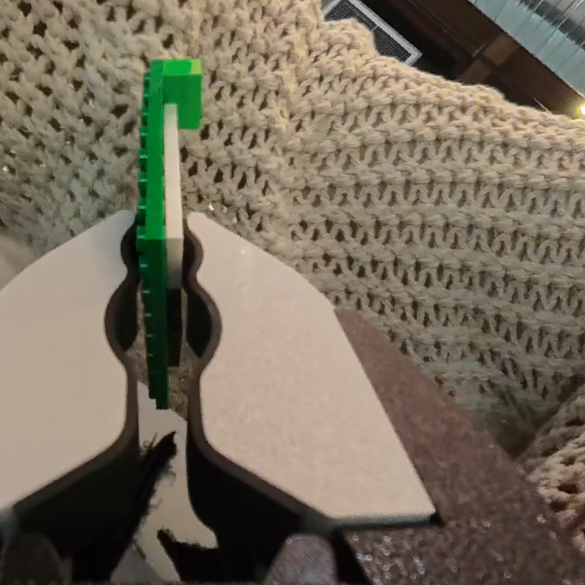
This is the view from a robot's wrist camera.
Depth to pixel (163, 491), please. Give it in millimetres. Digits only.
336

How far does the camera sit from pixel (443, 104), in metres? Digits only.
0.183

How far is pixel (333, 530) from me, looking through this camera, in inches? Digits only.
2.6

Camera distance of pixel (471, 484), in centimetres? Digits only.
7.6

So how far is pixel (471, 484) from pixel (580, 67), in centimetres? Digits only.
301.0

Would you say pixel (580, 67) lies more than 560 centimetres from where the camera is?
No.

